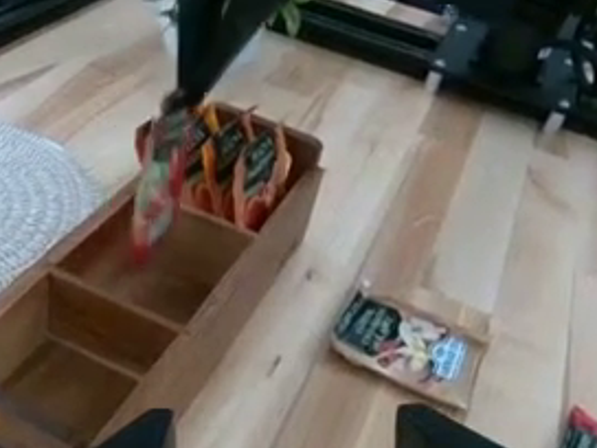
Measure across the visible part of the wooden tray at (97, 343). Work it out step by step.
Real size ≈ 9.1 cm
Edge pixels: (64, 237), (192, 400)
Size in pixels = sqrt((192 - 64)^2 + (400 - 237)^2) = 207 px
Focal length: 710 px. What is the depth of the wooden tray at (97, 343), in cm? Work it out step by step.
Depth = focal length * real size / size in pixels = 710 * 9.1 / 207 = 31.2 cm
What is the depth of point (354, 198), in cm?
48.1
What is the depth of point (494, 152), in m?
0.572
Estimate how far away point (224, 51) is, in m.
0.278
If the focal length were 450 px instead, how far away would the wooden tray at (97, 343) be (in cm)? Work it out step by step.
Depth = focal length * real size / size in pixels = 450 * 9.1 / 207 = 19.8 cm
